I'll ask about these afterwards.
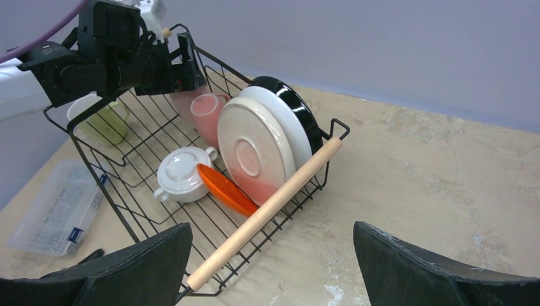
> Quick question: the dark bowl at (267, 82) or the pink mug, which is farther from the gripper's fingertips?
The pink mug.
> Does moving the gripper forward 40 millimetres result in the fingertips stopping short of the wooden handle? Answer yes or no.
Yes.
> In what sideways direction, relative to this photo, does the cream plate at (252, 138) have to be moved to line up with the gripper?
Right.
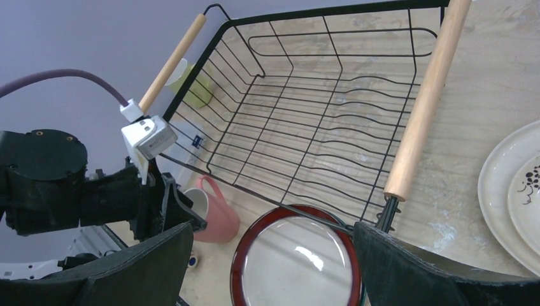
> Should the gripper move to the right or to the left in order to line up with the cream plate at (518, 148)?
Right.
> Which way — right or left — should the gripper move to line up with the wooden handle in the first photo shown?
Left.
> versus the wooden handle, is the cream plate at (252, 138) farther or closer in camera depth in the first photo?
Farther.
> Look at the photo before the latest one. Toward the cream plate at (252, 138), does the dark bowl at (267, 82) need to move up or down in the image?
Down.
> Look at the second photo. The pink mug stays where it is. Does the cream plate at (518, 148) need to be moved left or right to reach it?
Left.
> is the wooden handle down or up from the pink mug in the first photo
Down.
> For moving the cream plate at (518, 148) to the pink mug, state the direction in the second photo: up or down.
Down.
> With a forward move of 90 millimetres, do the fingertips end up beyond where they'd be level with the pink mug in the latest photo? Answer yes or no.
No.
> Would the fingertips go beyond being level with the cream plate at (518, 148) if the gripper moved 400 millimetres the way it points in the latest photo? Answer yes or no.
Yes.
